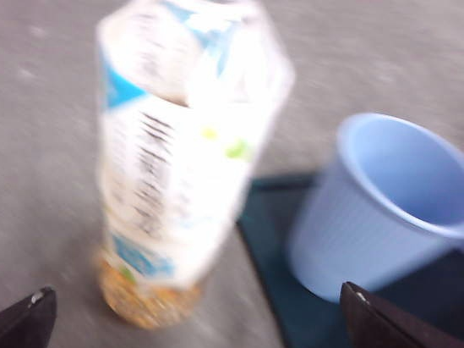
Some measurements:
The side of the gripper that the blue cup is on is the right.
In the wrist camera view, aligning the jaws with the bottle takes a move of 0.002 meters to the left and 0.068 meters up.
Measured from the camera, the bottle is 0.110 meters away.
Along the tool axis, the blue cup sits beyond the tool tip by 0.071 meters.
